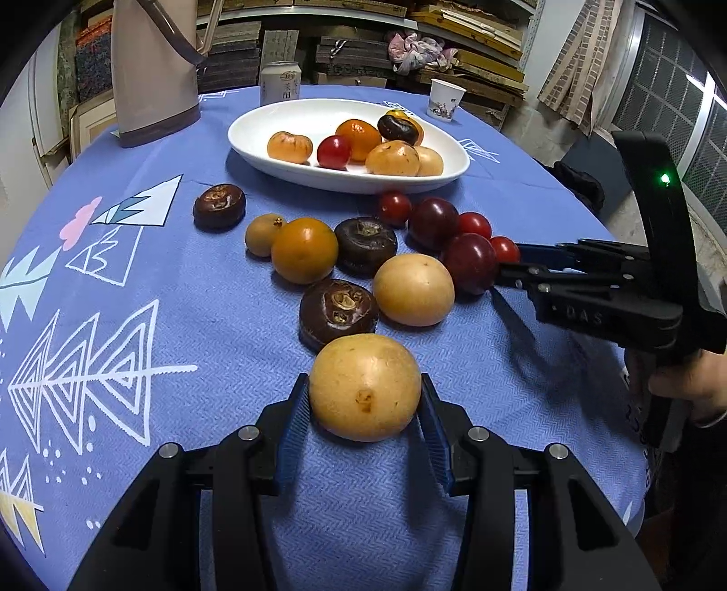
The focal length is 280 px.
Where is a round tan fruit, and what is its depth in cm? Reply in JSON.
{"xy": [365, 387], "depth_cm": 9.4}
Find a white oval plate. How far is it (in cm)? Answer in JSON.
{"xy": [282, 123], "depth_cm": 28.3}
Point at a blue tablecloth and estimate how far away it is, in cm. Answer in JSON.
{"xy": [136, 282], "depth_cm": 14.2}
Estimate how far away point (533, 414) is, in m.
0.134
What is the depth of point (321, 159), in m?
0.215
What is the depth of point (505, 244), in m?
0.183
